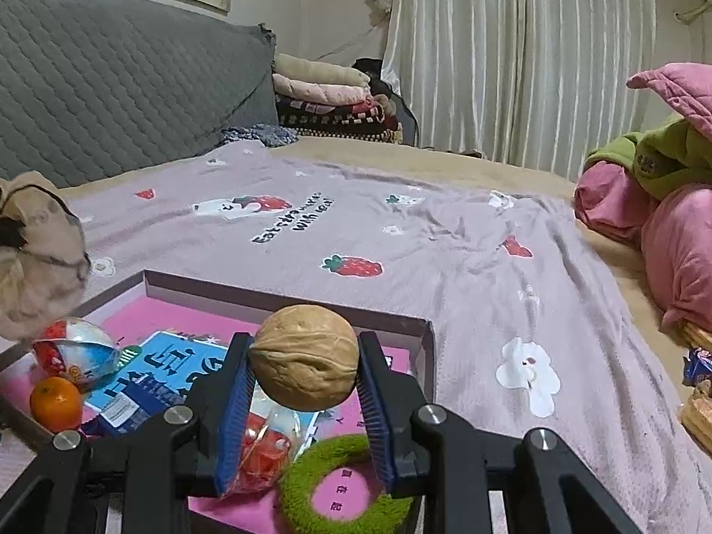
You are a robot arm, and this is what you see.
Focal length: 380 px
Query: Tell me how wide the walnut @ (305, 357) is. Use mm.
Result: 31
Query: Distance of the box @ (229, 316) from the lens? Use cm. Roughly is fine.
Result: 36
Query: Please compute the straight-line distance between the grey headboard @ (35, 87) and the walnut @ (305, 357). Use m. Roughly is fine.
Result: 0.95
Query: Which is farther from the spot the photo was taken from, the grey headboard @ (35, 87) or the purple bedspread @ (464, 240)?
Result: grey headboard
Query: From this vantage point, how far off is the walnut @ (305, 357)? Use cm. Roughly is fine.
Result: 10
